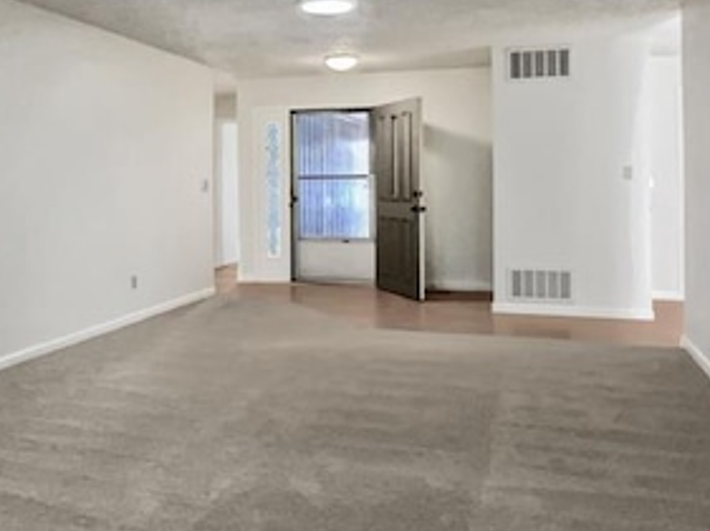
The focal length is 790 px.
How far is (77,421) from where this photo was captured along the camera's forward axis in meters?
3.70

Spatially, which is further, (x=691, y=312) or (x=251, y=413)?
(x=691, y=312)

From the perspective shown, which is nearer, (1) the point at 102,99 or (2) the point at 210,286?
(1) the point at 102,99

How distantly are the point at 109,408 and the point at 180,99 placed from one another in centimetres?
396

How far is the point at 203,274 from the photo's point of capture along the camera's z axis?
785cm

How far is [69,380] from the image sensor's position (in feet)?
14.5

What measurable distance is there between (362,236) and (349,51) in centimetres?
278

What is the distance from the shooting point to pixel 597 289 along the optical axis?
7.31m

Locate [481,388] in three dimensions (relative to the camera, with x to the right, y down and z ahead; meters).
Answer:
(0.66, 0.66, 4.61)

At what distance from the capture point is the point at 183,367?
15.9ft

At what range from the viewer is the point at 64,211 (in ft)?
17.5

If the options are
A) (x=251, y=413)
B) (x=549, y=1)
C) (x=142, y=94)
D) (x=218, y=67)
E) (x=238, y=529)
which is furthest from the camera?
(x=218, y=67)

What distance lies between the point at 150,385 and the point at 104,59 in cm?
274

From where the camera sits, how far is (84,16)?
517cm

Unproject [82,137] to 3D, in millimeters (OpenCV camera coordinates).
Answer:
(-1998, -930, 5501)

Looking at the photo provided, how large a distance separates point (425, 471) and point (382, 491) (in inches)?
11.4

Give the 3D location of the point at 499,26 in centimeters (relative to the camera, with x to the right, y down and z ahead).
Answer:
(104, -180, 608)

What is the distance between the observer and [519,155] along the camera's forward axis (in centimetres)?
732

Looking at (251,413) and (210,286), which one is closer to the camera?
(251,413)

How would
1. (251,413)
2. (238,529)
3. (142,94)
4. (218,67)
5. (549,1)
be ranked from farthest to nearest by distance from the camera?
(218,67) → (142,94) → (549,1) → (251,413) → (238,529)

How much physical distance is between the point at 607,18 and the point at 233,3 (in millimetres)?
2794

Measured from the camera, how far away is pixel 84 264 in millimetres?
5623

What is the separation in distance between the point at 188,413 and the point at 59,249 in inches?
79.7
